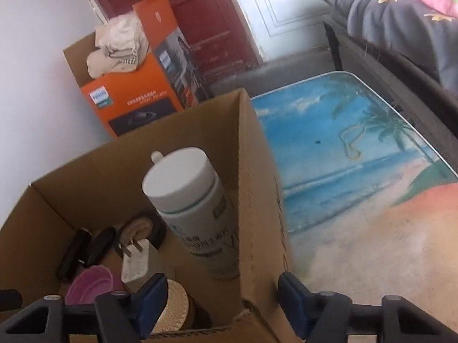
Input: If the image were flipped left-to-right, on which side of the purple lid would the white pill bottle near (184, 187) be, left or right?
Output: Left.
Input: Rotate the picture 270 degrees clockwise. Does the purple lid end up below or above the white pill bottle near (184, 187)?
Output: Below.
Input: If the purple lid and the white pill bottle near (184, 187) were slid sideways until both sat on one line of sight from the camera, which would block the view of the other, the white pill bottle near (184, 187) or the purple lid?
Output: The white pill bottle.
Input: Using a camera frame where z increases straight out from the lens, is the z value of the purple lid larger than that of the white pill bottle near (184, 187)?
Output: Yes.
